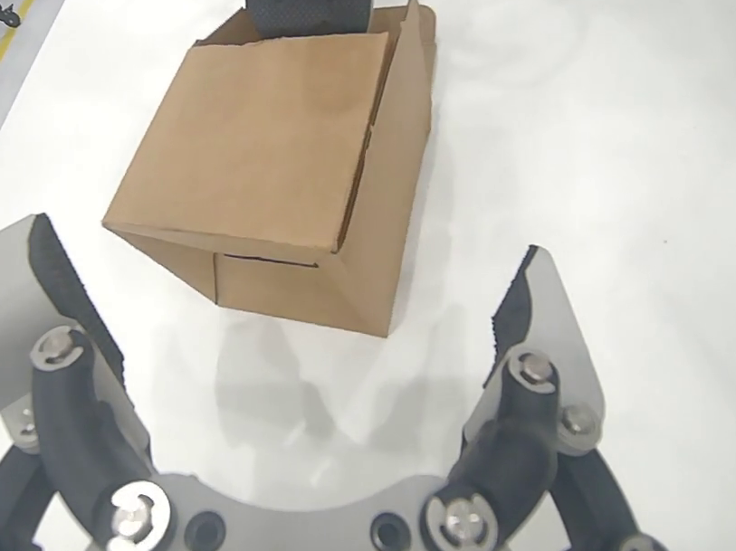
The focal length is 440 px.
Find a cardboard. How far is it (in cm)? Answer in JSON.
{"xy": [271, 180], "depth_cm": 12.1}
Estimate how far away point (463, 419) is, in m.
0.150
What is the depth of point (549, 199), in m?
0.179
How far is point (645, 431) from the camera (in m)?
0.132
